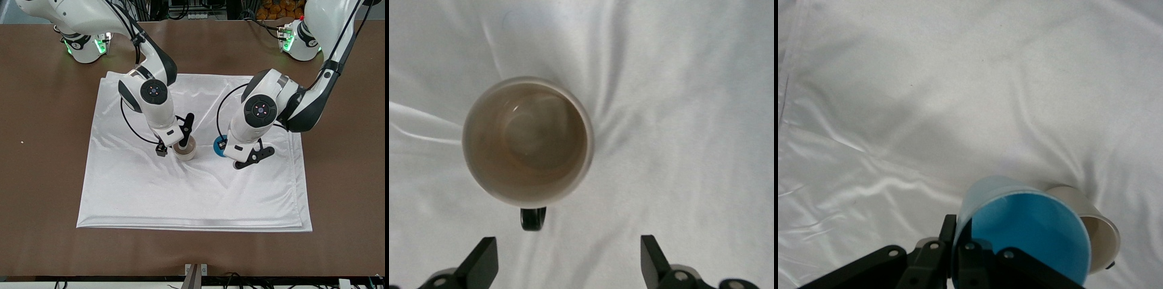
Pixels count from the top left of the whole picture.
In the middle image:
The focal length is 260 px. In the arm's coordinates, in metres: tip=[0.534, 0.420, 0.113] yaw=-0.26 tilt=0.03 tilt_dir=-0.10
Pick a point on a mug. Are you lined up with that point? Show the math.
Mug: at (527, 141)
Spot straight below the gripper: (571, 191)
Gap right in the image ≈ -0.044 m
Gap up in the image ≈ 0.052 m
Image right, in the arm's axes = (cos(yaw), sin(yaw)) = (cos(-0.26), sin(-0.26)) = (0.966, -0.257)
Image up, in the arm's axes = (-sin(yaw), cos(yaw)) = (0.257, 0.966)
Move = gap right × image right + gap up × image up = -0.044 × (0.966, -0.257) + 0.052 × (0.257, 0.966) = (-0.029, 0.062) m
New position = tip + move = (0.534, 0.420) + (-0.029, 0.062) = (0.505, 0.482) m
Distance to move = √((-0.029)² + 0.062²) = 0.068 m
Lined up (within 0.02 m)? 0.068 ≥ 0.02, so no
